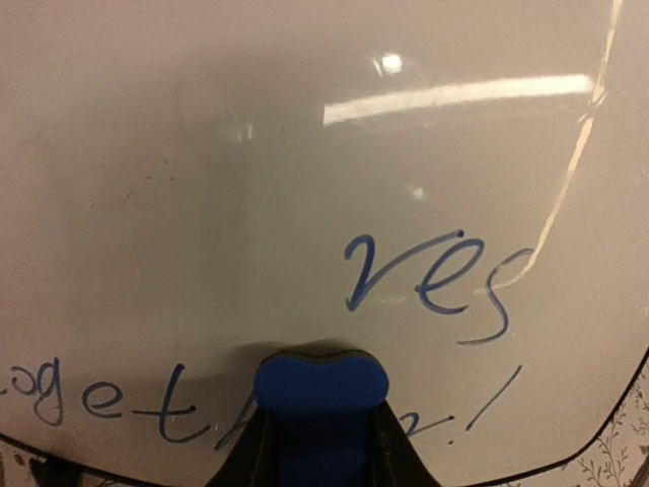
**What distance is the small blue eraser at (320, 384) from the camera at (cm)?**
8.4

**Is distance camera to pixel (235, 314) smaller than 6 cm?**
no

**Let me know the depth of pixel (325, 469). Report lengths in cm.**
8.2

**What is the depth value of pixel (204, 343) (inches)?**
3.6

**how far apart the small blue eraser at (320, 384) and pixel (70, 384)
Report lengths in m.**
0.090

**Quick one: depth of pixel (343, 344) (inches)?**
3.8

